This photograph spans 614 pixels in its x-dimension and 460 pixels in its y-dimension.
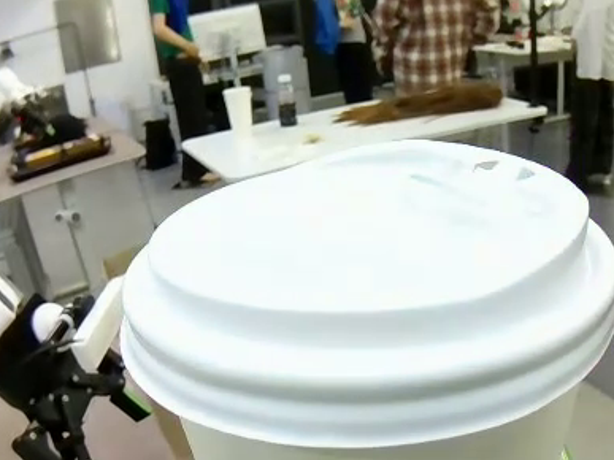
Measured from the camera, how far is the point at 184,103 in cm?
445.9

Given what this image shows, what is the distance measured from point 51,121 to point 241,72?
11.071 ft

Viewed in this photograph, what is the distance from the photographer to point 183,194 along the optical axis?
4226 mm

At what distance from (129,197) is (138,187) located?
198mm

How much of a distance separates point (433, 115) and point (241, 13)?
3.54 m

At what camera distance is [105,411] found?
2.289ft

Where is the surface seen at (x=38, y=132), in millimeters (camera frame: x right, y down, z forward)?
(-1076, -405, 2139)

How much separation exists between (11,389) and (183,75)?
4270 mm

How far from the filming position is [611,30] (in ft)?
9.50

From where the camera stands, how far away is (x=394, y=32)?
96.72 inches

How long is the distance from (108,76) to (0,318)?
6.29 meters

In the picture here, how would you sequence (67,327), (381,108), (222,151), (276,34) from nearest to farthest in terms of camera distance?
(67,327) < (222,151) < (381,108) < (276,34)

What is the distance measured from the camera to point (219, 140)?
1.95m

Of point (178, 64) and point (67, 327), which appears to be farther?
point (178, 64)

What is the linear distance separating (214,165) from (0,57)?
16.711ft

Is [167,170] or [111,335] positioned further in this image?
[167,170]

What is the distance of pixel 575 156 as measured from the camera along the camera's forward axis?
331.3 centimetres

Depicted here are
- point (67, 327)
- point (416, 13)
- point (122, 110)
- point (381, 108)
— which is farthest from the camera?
point (122, 110)

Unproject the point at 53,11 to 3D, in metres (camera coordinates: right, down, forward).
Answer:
(-2.746, -2.382, 5.551)

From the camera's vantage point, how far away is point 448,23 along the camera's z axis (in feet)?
7.68

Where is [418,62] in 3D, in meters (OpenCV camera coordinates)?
(0.469, -0.729, 2.403)

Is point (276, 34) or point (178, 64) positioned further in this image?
point (276, 34)

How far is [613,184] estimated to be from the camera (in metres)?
3.56
